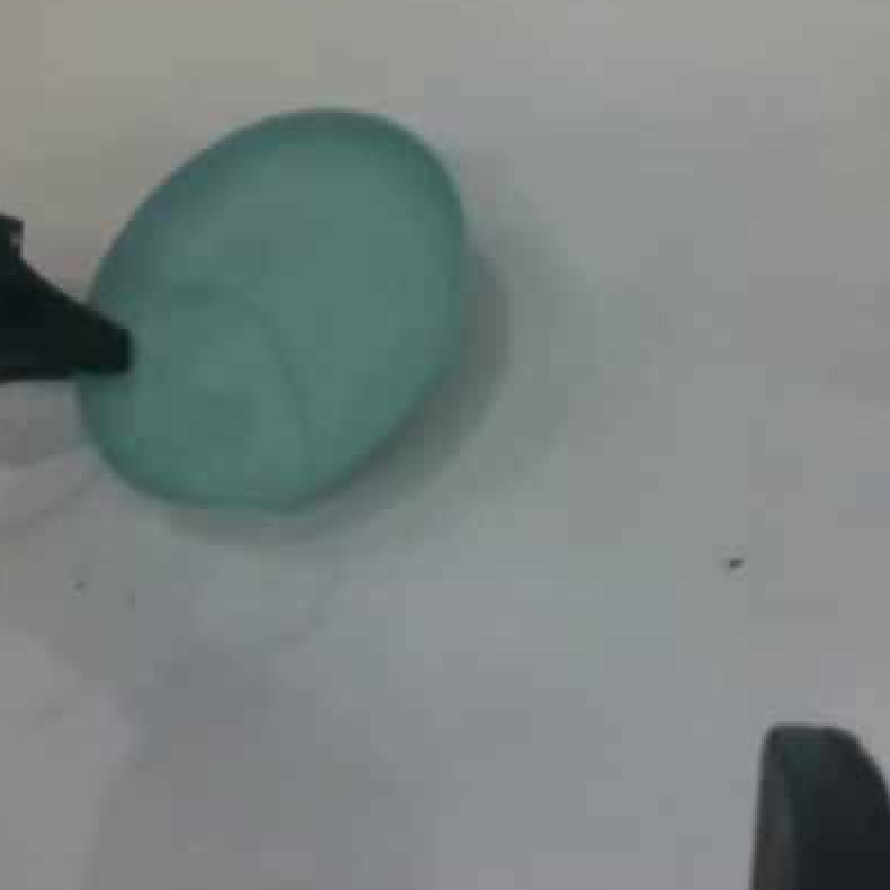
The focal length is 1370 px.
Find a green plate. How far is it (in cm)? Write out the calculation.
Position in the image: (287, 280)
Edge pixels: (111, 465), (437, 160)
Apparent size = √((437 − 111)² + (465 − 160)²) = 446 px
Actual size ≈ 21.0 cm
Depth = focal length × actual size ÷ apparent size = 1370 × 21.0 ÷ 446 = 64.5 cm
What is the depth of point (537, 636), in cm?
53.6
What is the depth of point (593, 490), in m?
0.56
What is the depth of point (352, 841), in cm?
51.4
